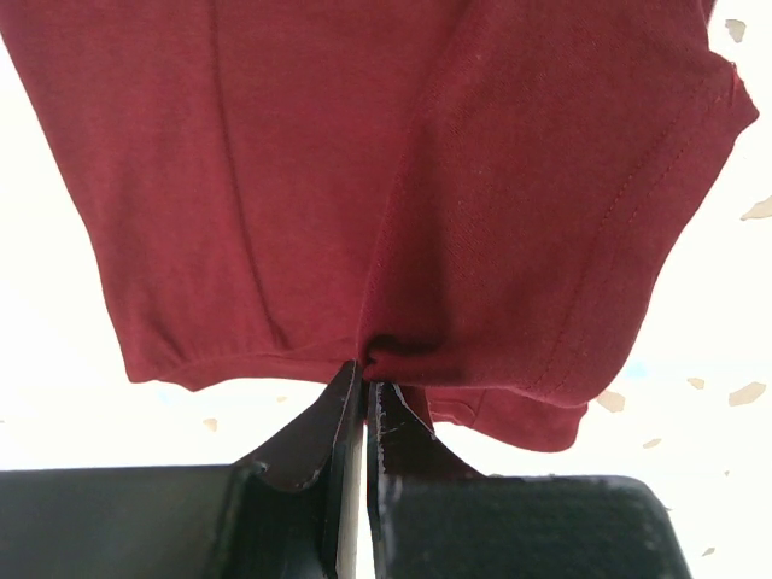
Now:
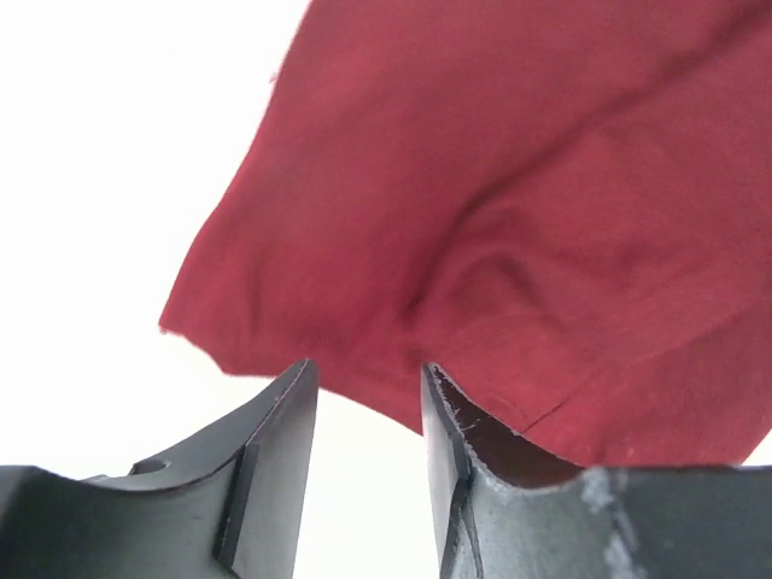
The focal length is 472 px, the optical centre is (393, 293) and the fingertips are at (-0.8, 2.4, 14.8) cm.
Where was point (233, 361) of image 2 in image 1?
[192, 381]
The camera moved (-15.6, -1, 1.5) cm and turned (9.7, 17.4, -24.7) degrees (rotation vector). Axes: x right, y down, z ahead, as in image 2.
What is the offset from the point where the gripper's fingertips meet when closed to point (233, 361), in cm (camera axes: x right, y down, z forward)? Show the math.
Same point in image 1: (192, 381)
Lens distortion: small
Corrected for the turn = (192, 381) rotated by (-9.7, -17.4, 24.7) degrees = (-62, 340)
Shift in x = -62 - 233 = -295 px
Pixels from centre = -62 - 393 = -455 px
Depth = (focal length * move right - pixels from centre * move ahead) / shift = (472 * (-15.6) - (-455) * 1.5) / (-295) = (-7363.2 - (-682.5)) / (-295) = -6680.7 / (-295) = 22.6 cm
Right of the camera = (x - centre x) * depth / focal length = (233 - 393) * 22.6 / 472 = -7.7 cm
Down from the camera = (y - centre y) * depth / focal length = (361 - 293) * 22.6 / 472 = 3.3 cm
Offset = (right, down, depth) - fingertips = (-7.7, 3.3, 22.6) - (-0.8, 2.4, 14.8) = (-6.9, 0.9, 7.8) cm
Would closing now pinch that exact spot? no
